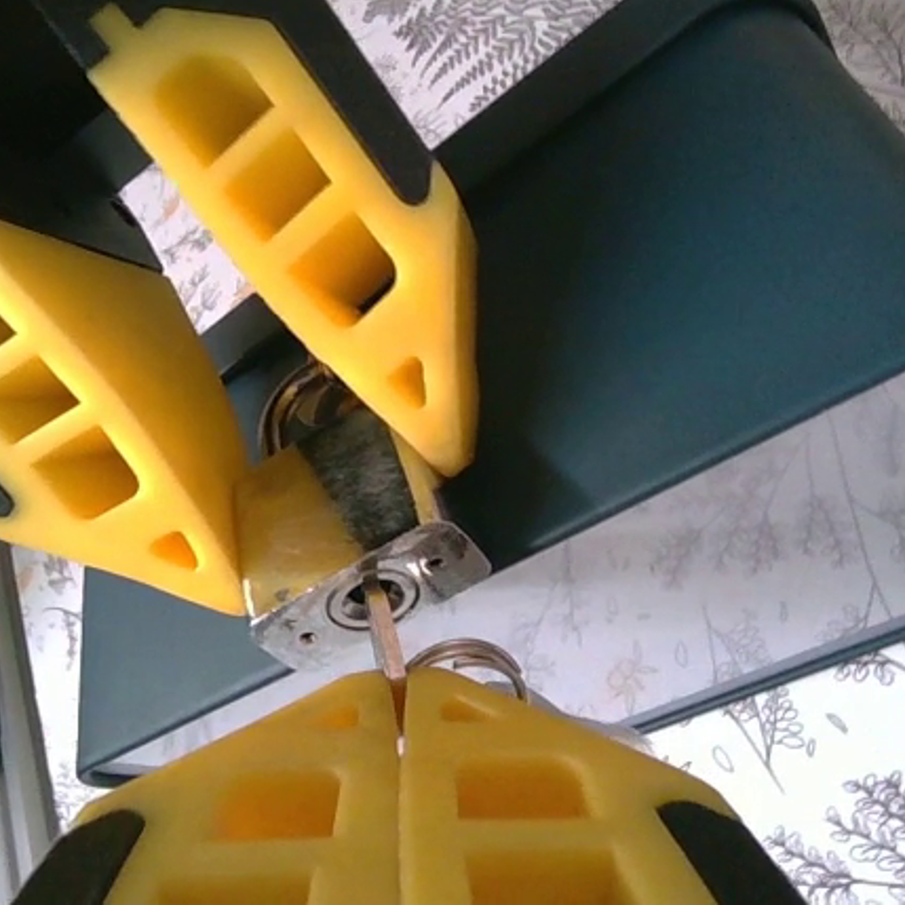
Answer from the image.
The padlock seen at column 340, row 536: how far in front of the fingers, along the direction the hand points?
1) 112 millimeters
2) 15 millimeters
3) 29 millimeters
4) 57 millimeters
2
